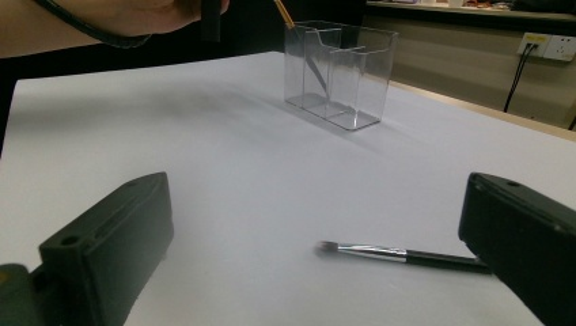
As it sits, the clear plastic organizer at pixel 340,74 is 0.096 m tall.
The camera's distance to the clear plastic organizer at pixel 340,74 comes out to 0.314 m.
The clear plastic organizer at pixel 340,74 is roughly 0.129 m across.
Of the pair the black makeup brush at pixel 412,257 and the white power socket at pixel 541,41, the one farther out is the white power socket.
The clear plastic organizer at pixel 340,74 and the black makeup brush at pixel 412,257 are 0.206 m apart.
